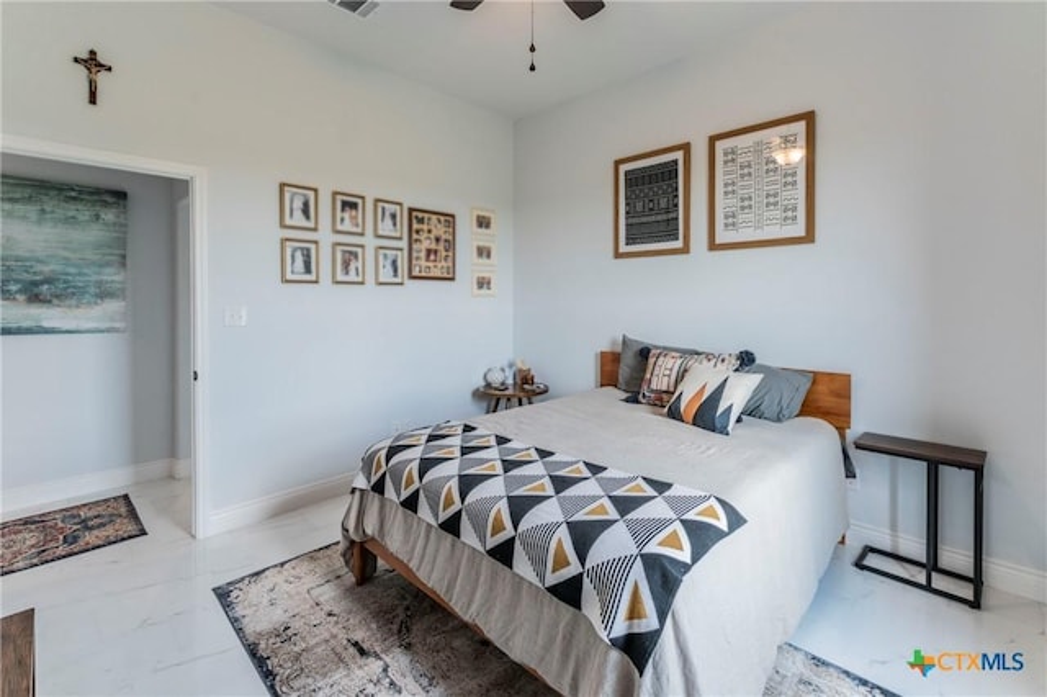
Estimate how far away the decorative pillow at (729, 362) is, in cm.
270.1
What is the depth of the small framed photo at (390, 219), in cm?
342.1
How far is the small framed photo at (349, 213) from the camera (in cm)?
319.7
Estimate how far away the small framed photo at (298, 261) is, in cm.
299.8
